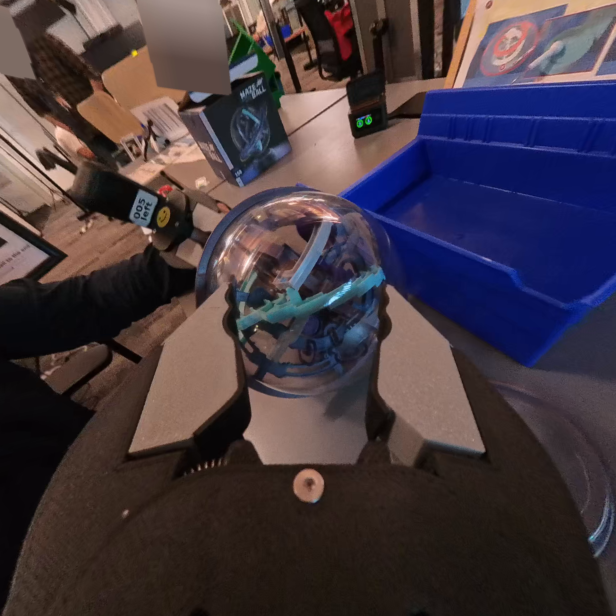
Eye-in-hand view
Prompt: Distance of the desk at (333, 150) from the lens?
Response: 22.7 inches

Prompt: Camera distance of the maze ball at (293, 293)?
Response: 5.5 inches

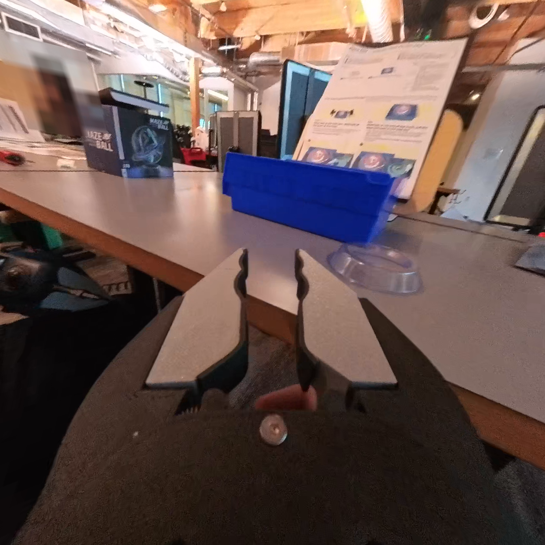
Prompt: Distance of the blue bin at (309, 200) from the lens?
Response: 14.1 inches

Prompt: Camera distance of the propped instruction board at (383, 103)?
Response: 20.9 inches

